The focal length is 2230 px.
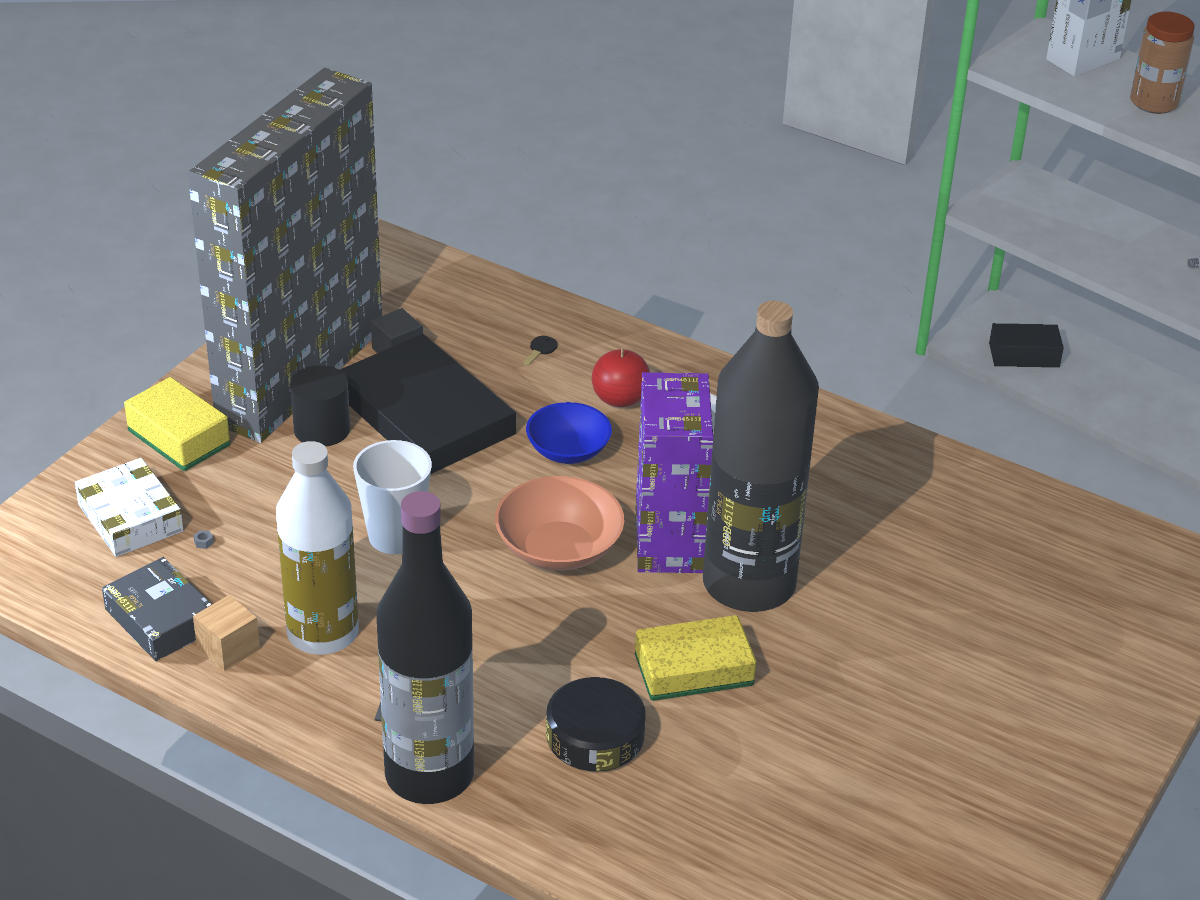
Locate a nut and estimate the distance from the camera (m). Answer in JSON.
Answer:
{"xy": [201, 542], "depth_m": 2.090}

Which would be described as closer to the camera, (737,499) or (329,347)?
(737,499)

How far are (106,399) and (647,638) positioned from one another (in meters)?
1.803

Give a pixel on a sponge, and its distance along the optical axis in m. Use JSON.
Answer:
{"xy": [177, 423], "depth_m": 2.176}

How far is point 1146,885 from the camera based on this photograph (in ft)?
9.366

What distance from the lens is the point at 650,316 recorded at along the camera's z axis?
3766 millimetres

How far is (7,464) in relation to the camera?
3428mm

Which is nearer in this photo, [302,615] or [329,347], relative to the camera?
[302,615]

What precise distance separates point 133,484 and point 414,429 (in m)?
0.277

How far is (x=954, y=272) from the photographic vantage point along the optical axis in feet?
12.757

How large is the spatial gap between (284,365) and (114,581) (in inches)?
12.00

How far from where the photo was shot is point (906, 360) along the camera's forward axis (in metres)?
3.691

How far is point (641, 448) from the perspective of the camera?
2042 mm

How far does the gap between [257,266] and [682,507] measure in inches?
18.18

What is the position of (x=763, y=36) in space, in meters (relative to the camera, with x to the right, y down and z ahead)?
(0.331, -0.837, 4.505)

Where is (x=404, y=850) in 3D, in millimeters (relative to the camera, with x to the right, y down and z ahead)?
(-252, 516, 2866)

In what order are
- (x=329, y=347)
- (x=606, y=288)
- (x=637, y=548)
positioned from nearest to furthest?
(x=637, y=548) < (x=329, y=347) < (x=606, y=288)

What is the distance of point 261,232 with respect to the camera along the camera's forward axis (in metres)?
2.083

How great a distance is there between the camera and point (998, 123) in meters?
4.272
